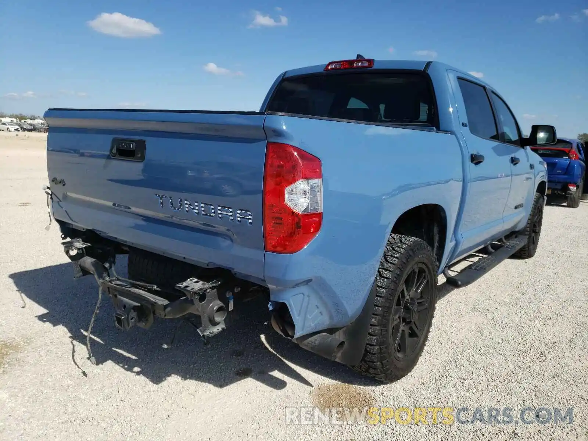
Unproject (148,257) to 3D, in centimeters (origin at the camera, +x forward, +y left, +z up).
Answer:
(287, 95, -24)

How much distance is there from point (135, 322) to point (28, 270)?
10.3 feet

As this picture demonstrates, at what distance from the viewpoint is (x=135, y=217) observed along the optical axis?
2.62 meters

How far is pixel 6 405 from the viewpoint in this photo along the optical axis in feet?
8.34

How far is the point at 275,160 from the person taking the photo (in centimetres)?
196

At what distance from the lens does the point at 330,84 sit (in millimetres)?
3863

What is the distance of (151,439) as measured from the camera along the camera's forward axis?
2.29 m

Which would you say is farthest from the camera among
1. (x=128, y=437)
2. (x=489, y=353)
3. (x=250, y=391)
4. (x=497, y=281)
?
(x=497, y=281)

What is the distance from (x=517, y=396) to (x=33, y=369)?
3130mm

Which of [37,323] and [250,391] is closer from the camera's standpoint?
[250,391]

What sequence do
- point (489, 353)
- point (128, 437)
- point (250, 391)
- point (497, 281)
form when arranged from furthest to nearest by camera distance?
point (497, 281) > point (489, 353) > point (250, 391) > point (128, 437)

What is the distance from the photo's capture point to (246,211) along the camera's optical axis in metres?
2.05

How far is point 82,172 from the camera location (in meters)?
2.88

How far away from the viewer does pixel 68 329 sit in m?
3.48

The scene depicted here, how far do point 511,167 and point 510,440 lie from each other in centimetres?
283

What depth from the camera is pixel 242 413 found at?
8.26 feet

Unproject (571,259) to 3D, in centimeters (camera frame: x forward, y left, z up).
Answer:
(610, -385, -54)

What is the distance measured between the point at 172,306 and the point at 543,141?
450 centimetres

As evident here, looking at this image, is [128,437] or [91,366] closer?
[128,437]

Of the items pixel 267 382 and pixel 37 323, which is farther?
pixel 37 323

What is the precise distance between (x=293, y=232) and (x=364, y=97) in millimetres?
2123

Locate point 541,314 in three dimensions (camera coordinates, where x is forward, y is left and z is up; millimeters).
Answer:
(4074, -2292, -873)

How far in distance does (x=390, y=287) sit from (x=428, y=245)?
2.59ft
